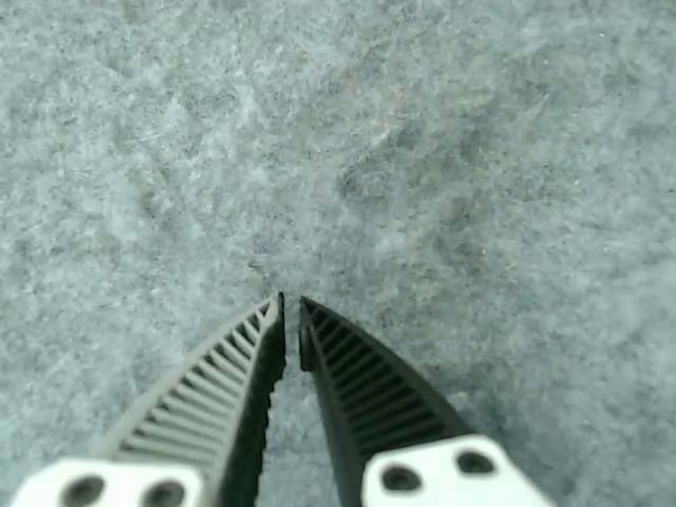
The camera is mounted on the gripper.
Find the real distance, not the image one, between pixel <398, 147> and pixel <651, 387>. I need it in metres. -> Around 0.103 m.
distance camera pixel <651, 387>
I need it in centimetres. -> Around 13.9 cm.
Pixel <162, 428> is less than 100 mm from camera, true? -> Yes.
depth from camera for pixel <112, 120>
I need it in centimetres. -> Around 15.6 cm.
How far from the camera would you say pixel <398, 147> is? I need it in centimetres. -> Around 15.3 cm.
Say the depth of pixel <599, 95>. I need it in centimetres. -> Around 15.8 cm.
